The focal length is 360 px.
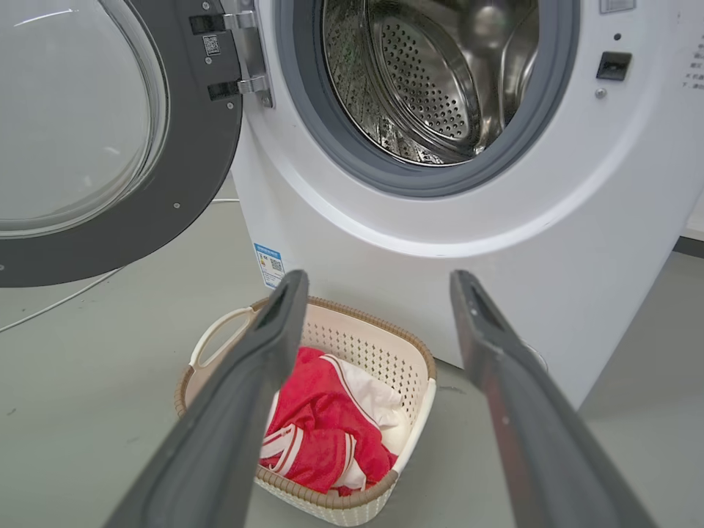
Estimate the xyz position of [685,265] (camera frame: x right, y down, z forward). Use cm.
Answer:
(77.1, 0.5, 77.6)

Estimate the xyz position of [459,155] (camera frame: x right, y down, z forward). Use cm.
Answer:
(22.7, -23.2, 75.5)

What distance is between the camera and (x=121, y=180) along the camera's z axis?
44.7 cm

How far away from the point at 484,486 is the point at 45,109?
2.250 feet

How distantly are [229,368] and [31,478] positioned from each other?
2.285ft

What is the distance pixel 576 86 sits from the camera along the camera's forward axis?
1.004ft

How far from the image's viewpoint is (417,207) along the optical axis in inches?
18.53

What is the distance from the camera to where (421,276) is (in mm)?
509

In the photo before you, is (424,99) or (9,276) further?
(424,99)

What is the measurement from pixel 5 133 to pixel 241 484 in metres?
0.493

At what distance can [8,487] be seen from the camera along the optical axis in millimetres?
521

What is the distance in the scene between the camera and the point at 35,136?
1.281 ft

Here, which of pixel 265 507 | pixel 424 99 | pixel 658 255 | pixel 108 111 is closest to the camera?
pixel 658 255

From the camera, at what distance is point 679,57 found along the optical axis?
24.3cm

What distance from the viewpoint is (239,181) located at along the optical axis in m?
0.617

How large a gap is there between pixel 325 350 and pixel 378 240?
21.1cm

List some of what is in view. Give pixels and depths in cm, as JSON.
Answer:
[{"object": "open steel drum", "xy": [433, 72], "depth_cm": 72.0}, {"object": "door", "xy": [198, 168], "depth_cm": 49.1}]

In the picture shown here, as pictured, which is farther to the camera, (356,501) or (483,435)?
(483,435)
